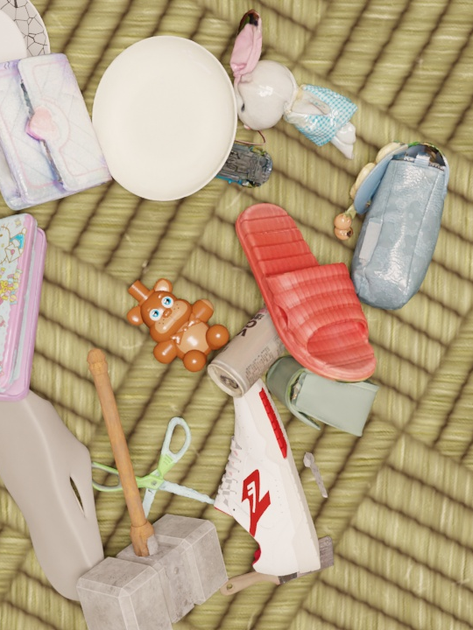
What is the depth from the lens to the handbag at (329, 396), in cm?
92.7
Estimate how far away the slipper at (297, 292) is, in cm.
89.5
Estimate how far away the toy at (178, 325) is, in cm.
94.8
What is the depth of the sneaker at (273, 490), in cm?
95.4
